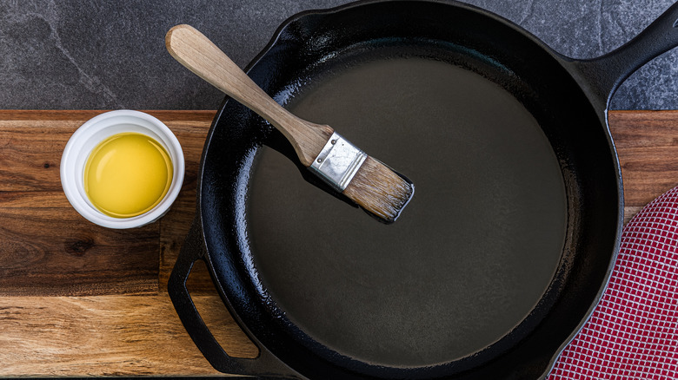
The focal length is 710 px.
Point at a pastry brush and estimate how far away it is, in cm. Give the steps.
Pixel: (297, 130)
Edge pixels: (169, 31), (402, 208)
Apparent size = sqrt((402 - 169)^2 + (208 - 31)^2) = 293 px
Physical size ≈ 21.9 cm
Distance = focal length * physical size / apparent size = 710 * 21.9 / 293 = 53.1 cm
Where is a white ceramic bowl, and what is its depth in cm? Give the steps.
Pixel: (98, 135)
Edge pixels: (62, 186), (176, 138)
Apparent size = sqrt((176 - 62)^2 + (186 - 138)^2) = 124 px
Physical size ≈ 9.0 cm
Distance = focal length * physical size / apparent size = 710 * 9.0 / 124 = 51.5 cm
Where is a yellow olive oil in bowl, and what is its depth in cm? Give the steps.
Pixel: (127, 174)
Edge pixels: (88, 197), (166, 152)
Apparent size = sqrt((166 - 88)^2 + (197 - 152)^2) = 90 px
Physical size ≈ 6.8 cm
Distance = focal length * physical size / apparent size = 710 * 6.8 / 90 = 53.6 cm
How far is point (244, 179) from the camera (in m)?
0.579
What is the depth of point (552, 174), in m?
0.570
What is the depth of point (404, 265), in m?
0.557
